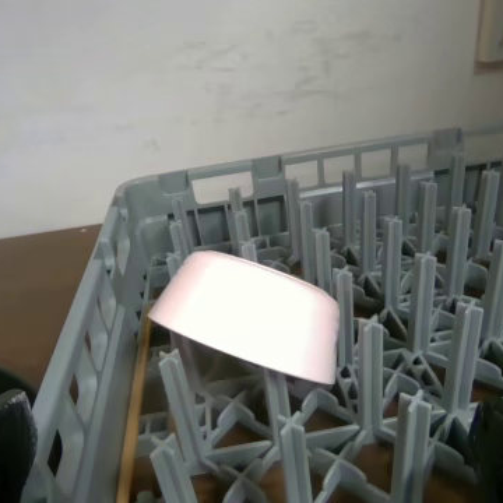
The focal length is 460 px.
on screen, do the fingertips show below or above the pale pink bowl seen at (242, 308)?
Below
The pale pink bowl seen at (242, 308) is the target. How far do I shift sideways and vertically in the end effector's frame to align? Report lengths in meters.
0.003 meters to the left; 0.054 meters down
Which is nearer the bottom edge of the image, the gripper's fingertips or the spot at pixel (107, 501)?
The spot at pixel (107, 501)
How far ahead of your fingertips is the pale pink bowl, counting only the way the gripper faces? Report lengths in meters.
About 0.130 meters
